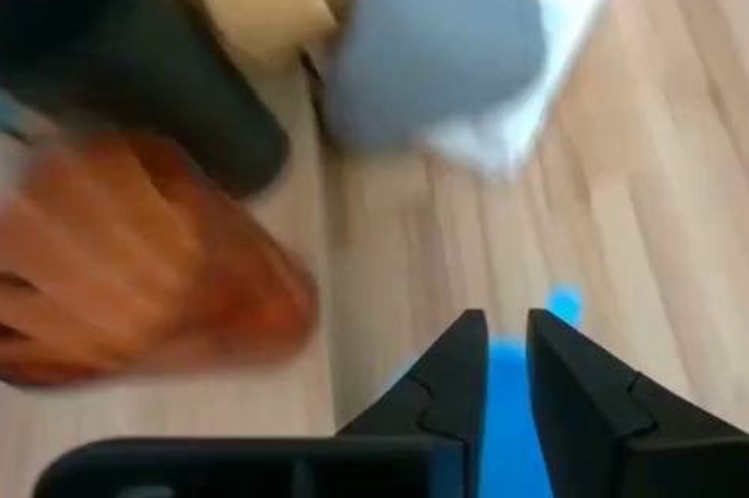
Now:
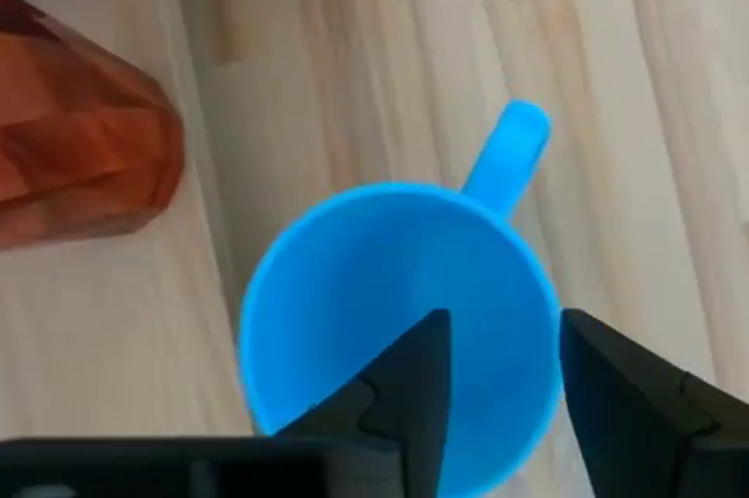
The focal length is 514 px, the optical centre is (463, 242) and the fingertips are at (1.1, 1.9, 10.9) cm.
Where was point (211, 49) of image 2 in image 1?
[335, 239]
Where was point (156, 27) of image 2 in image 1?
[310, 224]
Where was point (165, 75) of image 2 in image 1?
[311, 256]
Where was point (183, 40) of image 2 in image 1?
[323, 233]
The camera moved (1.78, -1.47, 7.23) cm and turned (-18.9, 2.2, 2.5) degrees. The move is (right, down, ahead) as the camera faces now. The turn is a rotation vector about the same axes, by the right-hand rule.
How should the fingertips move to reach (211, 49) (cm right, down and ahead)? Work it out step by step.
In image 1: (335, 239)
Lens distortion: small
With the camera's turn undone = (335, 239) rotated by (18.9, -2.2, -2.5) degrees = (302, 68)
Parallax in x = 302 − 211 = 91 px
Pixels from centre = 302 − 463 = -161 px
Depth = (focal length × move right − pixels from centre × move ahead) ÷ parallax = (514 × 1.78 − (-161) × 7.23) ÷ 91 = (914.92 − (-1164.03)) ÷ 91 = 2078.95 ÷ 91 = 22.8 cm
Right of the camera = (x − centre x) × depth ÷ focal length = (211 − 463) × 22.8 ÷ 514 = -11.2 cm
Down from the camera = (y − centre y) × depth ÷ focal length = (49 − 242) × 22.8 ÷ 514 = -8.6 cm
Offset = (right, down, depth) − fingertips = (-11.2, -8.6, 22.8) − (1.1, 1.9, 10.9) = (-12.3, -10.5, 11.9) cm
Between the fingers? no
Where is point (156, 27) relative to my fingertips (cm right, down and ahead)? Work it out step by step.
In image 1: (310, 224)
Lens distortion: small
With the camera's turn undone = (310, 224) rotated by (18.9, -2.2, -2.5) degrees = (272, 52)
Parallax in x = 272 − 156 = 116 px
Pixels from centre = 272 − 463 = -191 px
Depth = (focal length × move right − pixels from centre × move ahead) ÷ parallax = (514 × 1.78 − (-191) × 7.23) ÷ 116 = (914.92 − (-1380.93)) ÷ 116 = 2295.85 ÷ 116 = 19.8 cm
Right of the camera ≈ -12.0 cm
Down from the camera ≈ -8.4 cm
Offset = (right, down, depth) − fingertips = (-12.0, -8.4, 19.8) − (1.1, 1.9, 10.9) = (-13.1, -10.3, 8.9) cm
Between the fingers? no
